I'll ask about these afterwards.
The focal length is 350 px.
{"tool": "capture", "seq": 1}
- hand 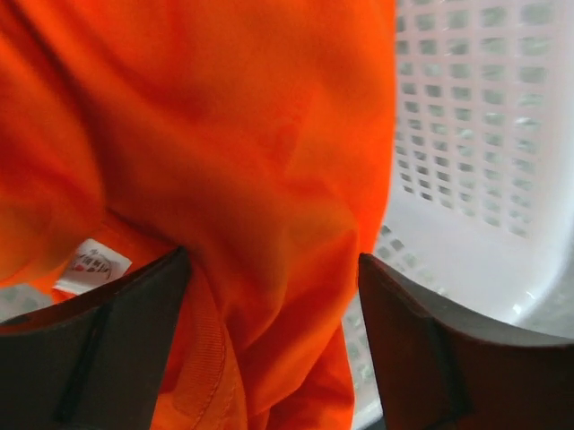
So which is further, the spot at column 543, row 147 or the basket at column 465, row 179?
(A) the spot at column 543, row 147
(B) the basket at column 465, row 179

(B)

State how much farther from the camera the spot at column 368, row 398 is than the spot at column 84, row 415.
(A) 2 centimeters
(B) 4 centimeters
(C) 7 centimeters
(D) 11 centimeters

(D)

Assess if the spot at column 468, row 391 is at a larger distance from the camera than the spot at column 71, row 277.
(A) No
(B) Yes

(A)

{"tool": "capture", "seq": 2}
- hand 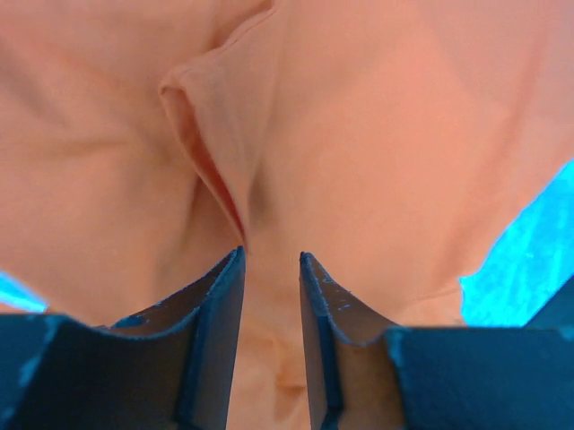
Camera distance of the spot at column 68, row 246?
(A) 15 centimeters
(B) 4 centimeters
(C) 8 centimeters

(A)

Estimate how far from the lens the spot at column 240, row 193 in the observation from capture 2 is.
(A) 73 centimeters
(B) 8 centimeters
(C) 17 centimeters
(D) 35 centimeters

(C)

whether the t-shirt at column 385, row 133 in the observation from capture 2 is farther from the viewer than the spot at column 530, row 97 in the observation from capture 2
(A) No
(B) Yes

(A)

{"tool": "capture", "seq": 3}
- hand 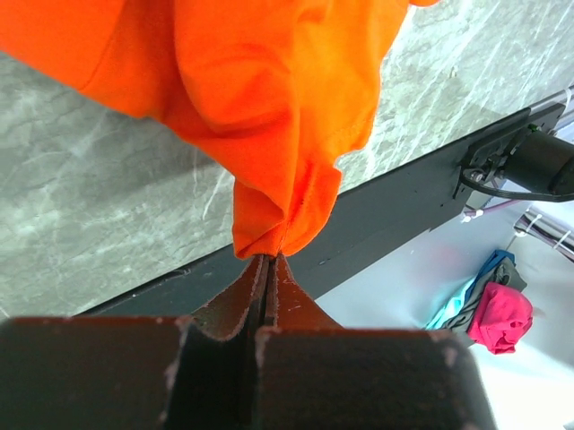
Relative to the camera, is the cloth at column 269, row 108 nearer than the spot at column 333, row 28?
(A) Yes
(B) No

(A)

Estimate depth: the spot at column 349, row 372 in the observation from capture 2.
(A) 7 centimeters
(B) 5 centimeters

(B)

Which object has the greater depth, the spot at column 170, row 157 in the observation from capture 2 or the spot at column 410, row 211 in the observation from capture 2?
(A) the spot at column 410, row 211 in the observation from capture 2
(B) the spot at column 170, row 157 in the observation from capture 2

(A)

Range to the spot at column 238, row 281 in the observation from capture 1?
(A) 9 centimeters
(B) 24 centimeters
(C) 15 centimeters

(C)

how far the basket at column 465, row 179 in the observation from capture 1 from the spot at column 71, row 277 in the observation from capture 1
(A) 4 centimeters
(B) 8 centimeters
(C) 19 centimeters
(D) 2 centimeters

(C)

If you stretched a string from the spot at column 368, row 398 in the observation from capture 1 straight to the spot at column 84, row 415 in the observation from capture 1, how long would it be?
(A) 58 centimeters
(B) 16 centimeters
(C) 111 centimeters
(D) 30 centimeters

(B)

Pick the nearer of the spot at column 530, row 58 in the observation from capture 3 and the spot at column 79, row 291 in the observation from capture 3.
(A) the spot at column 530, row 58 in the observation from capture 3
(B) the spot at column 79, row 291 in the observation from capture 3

(B)

